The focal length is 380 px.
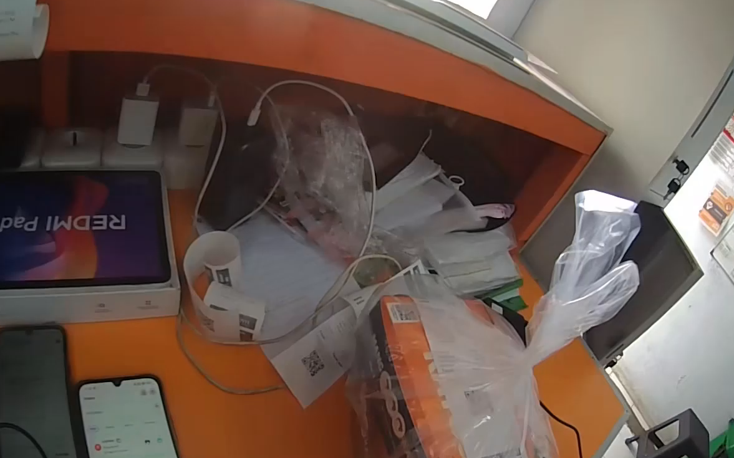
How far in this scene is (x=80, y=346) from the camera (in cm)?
25.1

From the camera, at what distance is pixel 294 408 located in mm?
313

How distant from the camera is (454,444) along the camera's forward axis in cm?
21.7

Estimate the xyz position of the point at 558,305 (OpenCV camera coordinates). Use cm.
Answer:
(11.5, 4.5, 20.5)

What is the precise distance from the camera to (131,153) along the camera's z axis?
40.0cm

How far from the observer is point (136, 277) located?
0.292m

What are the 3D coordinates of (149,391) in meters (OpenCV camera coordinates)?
(-0.180, 0.134, 0.259)

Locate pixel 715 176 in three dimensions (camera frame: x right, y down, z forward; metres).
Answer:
(2.174, -0.351, 1.614)

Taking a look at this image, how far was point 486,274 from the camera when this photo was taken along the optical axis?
581mm

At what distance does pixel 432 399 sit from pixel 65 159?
46.4 centimetres

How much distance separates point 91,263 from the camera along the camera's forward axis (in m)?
0.276

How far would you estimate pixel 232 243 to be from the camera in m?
0.356

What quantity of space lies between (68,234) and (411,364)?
33.5 cm

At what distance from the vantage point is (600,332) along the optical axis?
0.723 meters
